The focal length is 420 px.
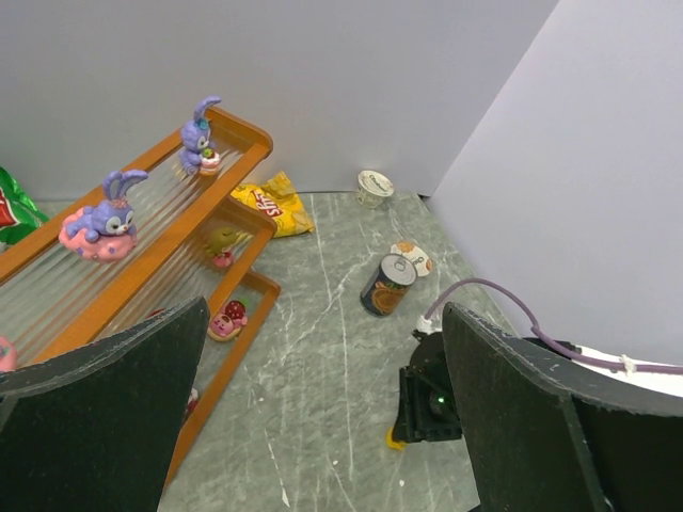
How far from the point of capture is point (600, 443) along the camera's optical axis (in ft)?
0.19

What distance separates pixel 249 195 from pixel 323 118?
0.721 ft

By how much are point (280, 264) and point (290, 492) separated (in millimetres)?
404

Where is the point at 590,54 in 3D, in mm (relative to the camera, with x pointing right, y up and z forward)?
(471, 384, 777)

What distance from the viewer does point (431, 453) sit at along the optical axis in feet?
2.19

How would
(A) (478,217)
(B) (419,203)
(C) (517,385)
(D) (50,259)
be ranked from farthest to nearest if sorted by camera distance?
1. (B) (419,203)
2. (A) (478,217)
3. (D) (50,259)
4. (C) (517,385)

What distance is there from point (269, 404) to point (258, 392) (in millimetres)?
26

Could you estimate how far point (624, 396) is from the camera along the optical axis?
6.6 cm

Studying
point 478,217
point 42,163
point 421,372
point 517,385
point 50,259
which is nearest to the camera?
point 517,385

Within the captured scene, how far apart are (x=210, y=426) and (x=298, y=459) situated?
0.13 meters

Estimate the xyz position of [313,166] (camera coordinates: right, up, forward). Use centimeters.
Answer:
(-6.1, 20.7, 94.4)

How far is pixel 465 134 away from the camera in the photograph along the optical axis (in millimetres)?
1031

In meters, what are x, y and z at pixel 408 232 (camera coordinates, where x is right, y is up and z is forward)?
(0.167, 0.066, 1.030)

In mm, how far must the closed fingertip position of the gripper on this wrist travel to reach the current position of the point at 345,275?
713

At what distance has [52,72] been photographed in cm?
58.6

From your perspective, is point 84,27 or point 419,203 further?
point 419,203

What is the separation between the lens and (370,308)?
0.81 metres

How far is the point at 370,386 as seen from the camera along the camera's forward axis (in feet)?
2.33

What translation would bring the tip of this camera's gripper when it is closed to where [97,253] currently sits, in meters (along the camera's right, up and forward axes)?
(-0.199, 0.022, 0.201)

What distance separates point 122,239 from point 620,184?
81.7 centimetres

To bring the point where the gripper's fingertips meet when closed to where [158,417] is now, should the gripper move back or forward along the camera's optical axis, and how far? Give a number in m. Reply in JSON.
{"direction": "back", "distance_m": 0.038}

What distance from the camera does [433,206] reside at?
1.18 meters

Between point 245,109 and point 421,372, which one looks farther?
point 245,109

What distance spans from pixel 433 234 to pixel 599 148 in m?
0.40

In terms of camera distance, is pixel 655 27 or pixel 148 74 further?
pixel 655 27

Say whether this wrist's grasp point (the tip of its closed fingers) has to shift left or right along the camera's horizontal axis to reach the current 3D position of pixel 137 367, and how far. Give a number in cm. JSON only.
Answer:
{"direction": "left", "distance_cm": 4.2}

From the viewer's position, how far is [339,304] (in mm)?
807
